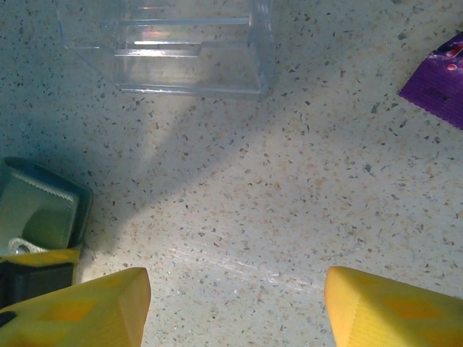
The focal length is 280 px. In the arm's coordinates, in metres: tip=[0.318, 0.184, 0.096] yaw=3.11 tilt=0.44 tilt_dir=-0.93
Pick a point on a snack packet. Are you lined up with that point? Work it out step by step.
Snack packet: at (435, 87)
Spot straight below the gripper: (275, 216)
Gap right in the image ≈ 0.077 m
Gap up in the image ≈ 0.070 m
Image right, in the arm's axes = (cos(yaw), sin(yaw)) = (cos(3.11), sin(3.11)) = (-1.000, 0.032)
Image up, in the arm's axes = (-sin(yaw), cos(yaw)) = (-0.032, -1.000)
Move = gap right · image right + gap up · image up = 0.077 · (-1.000, 0.032) + 0.070 · (-0.032, -1.000) = (-0.079, -0.068) m
Target = tip + move = (0.318, 0.184) + (-0.079, -0.068) = (0.239, 0.116) m
Length of the move = √((-0.079)² + (-0.068)²) = 0.104 m
Lined up (within 0.02 m)? 0.104 ≥ 0.02, so no
